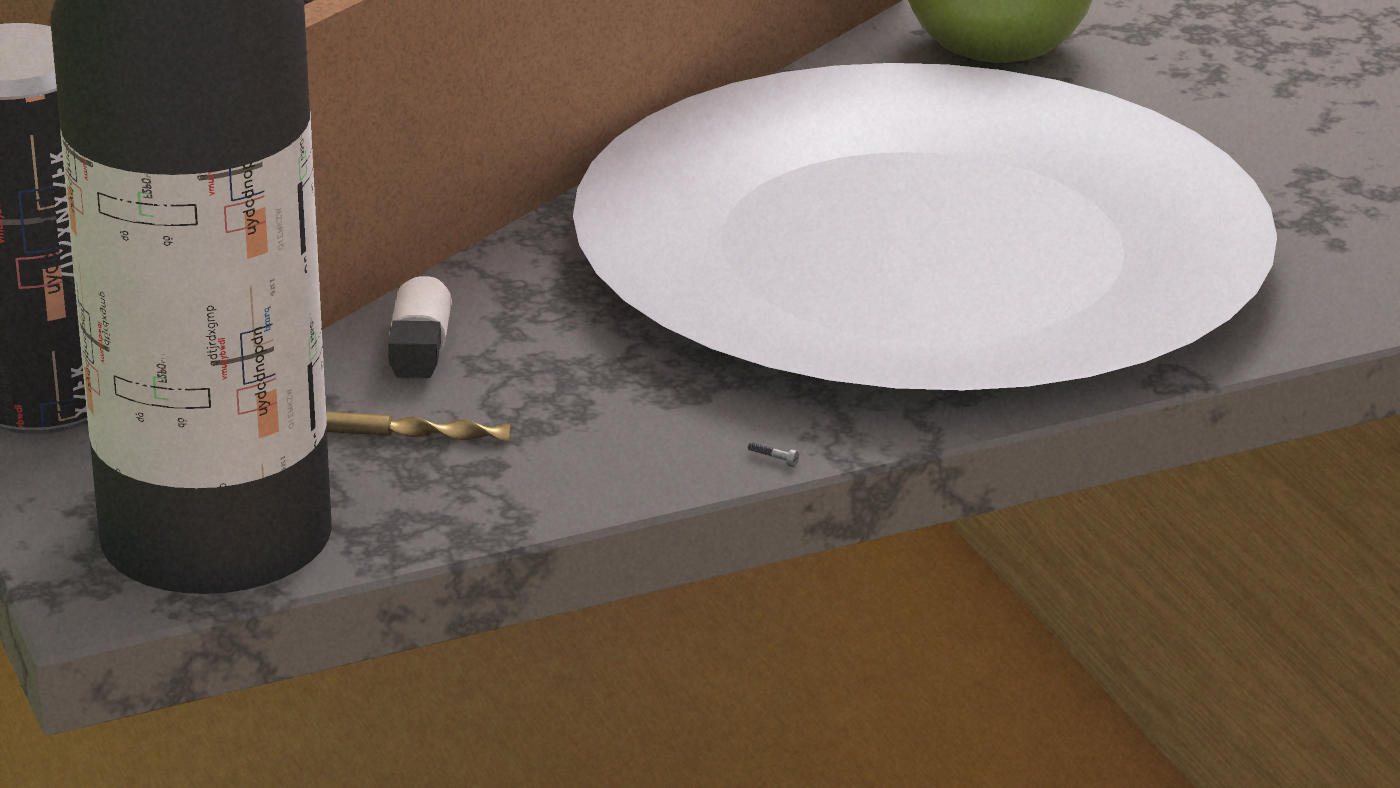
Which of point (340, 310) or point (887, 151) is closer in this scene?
point (340, 310)

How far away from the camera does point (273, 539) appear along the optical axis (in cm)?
108.7

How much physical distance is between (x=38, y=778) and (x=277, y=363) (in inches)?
52.43

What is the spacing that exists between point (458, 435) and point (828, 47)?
35.3 centimetres

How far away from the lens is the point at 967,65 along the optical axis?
1.436 m

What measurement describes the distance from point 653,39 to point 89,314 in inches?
14.12

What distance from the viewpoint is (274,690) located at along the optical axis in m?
2.413

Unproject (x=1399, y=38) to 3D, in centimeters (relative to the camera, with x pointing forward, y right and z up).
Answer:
(146.4, 30.1, 15.3)

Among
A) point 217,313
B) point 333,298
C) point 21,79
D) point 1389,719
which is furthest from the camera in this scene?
point 1389,719

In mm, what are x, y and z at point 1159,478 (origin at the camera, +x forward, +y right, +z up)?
(2285, 309, -57)

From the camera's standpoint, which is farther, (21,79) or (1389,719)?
(1389,719)

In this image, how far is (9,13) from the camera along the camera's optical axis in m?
1.265

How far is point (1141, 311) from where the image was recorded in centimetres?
123.2

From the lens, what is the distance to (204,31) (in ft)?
3.261

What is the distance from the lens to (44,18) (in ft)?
4.112

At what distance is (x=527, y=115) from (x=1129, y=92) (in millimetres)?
272

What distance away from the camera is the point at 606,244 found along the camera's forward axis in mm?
1262
